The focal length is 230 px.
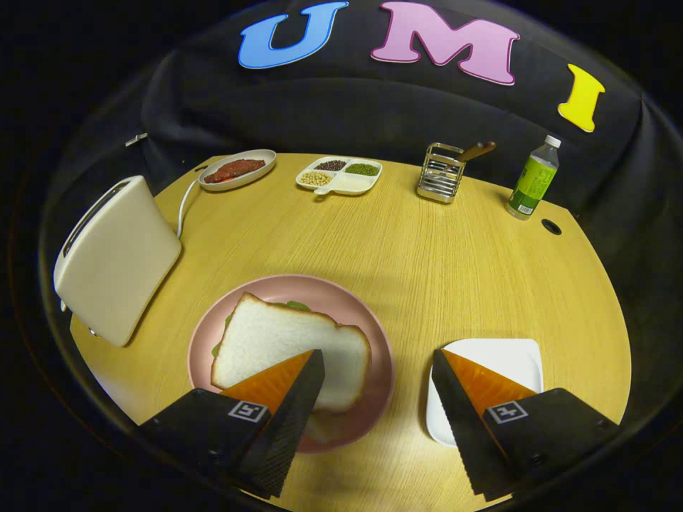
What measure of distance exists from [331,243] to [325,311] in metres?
0.124

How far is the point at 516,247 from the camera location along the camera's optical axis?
0.308 m

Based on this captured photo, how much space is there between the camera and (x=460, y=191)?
43.1 cm

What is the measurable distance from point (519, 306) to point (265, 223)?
0.405 m

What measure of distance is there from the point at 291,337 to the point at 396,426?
0.141 metres

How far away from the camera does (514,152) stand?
0.430 metres

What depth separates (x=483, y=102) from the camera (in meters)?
0.356

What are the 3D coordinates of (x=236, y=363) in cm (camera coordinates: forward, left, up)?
(18.1, 10.4, -11.1)

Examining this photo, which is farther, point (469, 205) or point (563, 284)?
point (469, 205)

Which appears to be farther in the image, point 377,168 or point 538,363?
point 377,168

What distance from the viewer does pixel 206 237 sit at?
1.154 ft

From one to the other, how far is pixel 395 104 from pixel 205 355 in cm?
64.6

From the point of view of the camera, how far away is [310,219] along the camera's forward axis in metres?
0.372

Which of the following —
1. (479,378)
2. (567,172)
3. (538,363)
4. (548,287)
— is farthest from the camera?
(567,172)

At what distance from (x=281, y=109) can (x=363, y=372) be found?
705 mm

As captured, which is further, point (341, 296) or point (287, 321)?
point (341, 296)

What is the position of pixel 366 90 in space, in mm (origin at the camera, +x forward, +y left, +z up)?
(429, -32, 464)

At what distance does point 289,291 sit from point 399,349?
13.8 cm

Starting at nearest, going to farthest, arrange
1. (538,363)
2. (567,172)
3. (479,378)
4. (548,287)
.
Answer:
(479,378) < (538,363) < (548,287) < (567,172)

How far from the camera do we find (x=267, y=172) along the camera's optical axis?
0.501 m

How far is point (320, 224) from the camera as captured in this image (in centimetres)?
36.2

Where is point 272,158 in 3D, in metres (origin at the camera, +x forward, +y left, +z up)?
(0.530, 0.185, 0.282)

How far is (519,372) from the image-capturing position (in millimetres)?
166
